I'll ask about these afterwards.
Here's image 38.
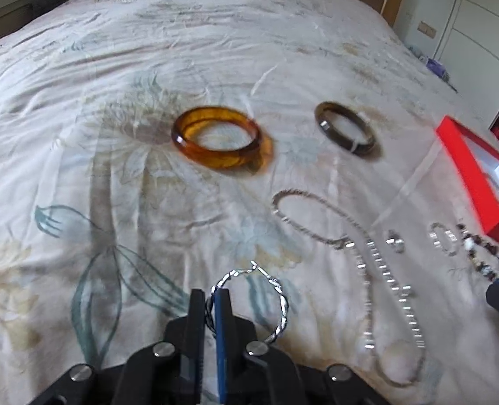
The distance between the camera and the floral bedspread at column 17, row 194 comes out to 13.9 centimetres.
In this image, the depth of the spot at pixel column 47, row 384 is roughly 6.9 centimetres.
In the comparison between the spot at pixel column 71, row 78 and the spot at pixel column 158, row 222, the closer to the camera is the spot at pixel column 158, row 222.
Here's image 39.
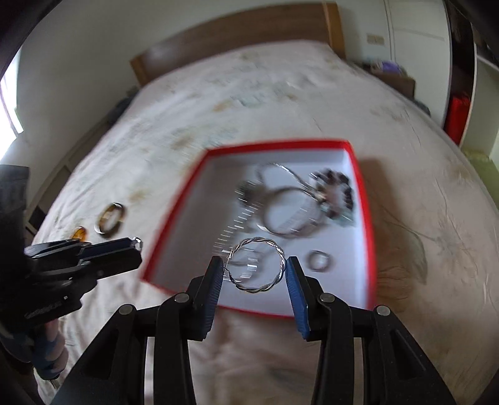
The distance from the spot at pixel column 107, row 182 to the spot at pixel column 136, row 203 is 20.8 centimetres.
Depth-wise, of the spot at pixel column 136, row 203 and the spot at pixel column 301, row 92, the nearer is the spot at pixel column 136, row 203.
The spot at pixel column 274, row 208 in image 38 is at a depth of 18.4 centimetres.
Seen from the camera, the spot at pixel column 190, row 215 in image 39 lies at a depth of 23.2 centimetres.
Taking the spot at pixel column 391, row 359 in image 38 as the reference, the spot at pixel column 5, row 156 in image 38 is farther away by 4.7 centimetres.
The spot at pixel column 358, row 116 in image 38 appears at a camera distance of 28.5 centimetres.
